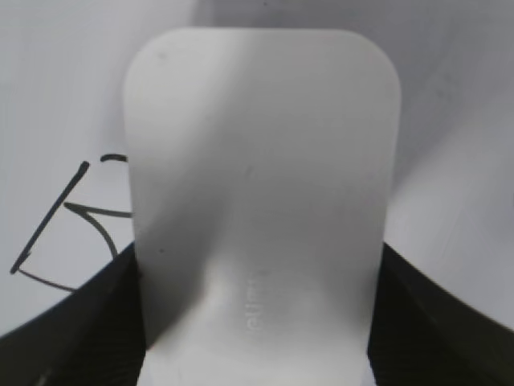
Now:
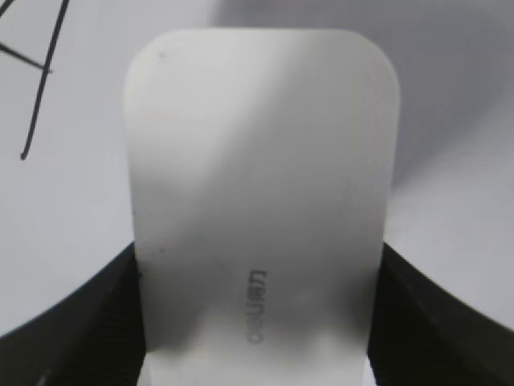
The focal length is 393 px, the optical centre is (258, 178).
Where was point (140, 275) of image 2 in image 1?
on the gripper
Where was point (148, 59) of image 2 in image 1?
moved
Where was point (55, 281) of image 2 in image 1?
out of view
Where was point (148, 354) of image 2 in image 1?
moved
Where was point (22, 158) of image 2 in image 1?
out of view
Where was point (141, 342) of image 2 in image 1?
on the gripper
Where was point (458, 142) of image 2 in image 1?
[121, 146]
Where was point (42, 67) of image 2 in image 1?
out of view
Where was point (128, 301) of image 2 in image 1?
on the gripper
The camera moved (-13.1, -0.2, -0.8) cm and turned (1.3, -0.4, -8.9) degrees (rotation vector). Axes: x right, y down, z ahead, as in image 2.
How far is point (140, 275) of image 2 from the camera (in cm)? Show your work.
Same point in image 1: it moves with the camera, so can't triangulate
Depth by eye ~ 10.0 cm
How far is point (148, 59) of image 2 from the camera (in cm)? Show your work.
Same point in image 1: it moved, so can't triangulate
Depth by eye ~ 9.0 cm
